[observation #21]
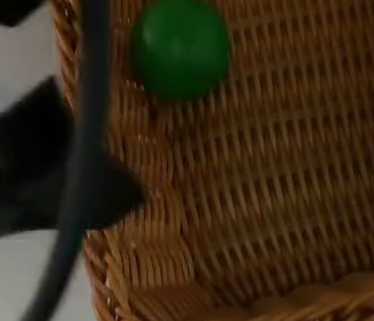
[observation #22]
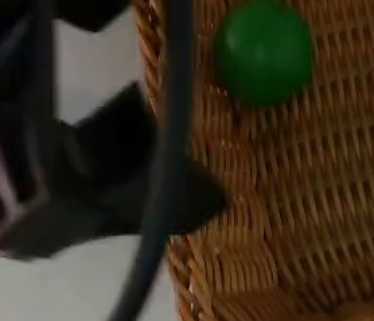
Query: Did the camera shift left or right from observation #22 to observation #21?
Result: right
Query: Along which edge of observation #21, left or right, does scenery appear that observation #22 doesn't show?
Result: right
